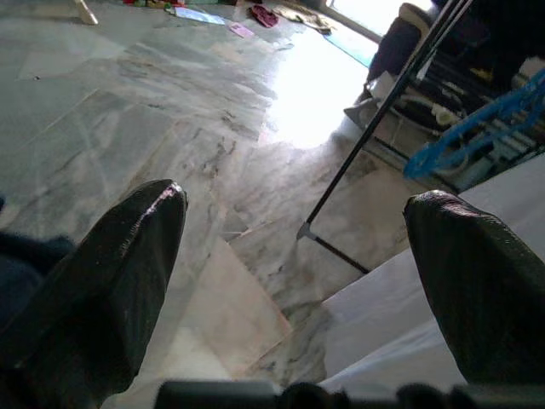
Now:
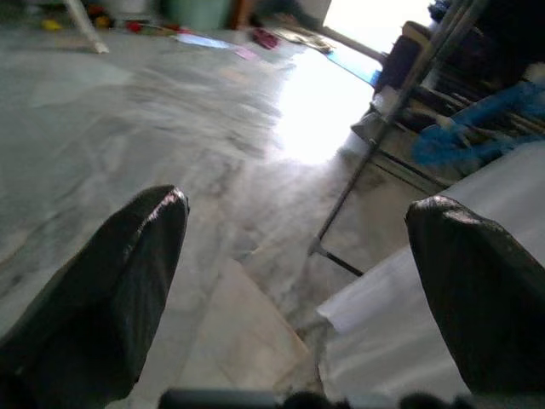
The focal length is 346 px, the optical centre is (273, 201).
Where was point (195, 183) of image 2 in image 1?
[188, 163]
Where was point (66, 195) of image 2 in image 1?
[58, 171]
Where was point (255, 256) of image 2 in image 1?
[244, 238]
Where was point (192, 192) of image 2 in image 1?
[184, 172]
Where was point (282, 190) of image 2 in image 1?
[274, 173]
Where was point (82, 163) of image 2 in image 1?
[74, 139]
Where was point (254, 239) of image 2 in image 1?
[244, 221]
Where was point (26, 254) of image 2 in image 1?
[18, 228]
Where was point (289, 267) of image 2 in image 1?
[277, 249]
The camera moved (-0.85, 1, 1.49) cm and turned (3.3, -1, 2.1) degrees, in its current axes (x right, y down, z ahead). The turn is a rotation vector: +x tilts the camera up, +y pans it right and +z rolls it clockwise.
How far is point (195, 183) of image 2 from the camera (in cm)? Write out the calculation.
In image 1: (188, 163)
Lens distortion: small
Without the rotation = (188, 163) rotated by (-3.3, 1, -2.1) degrees = (194, 186)
Shift in y = 186 - 183 = 3 px, too small to triangulate
Depth: about 116.5 cm
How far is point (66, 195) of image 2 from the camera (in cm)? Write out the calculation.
In image 1: (58, 171)
Lens distortion: small
Without the rotation = (58, 171) rotated by (-3.3, 1, -2.1) degrees = (66, 199)
Shift in y = 199 - 195 = 4 px, too small to triangulate
Depth: about 97.2 cm
